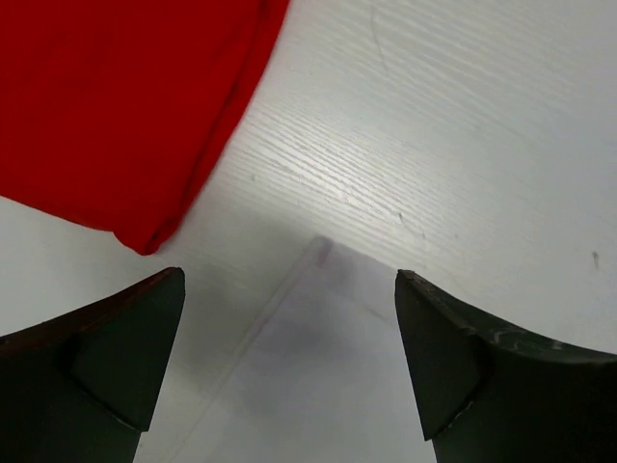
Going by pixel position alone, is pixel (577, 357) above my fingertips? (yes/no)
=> No
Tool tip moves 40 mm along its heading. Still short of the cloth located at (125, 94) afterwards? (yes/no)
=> Yes
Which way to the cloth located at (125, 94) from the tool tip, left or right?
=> left
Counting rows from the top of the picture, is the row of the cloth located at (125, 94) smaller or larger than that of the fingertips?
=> Smaller
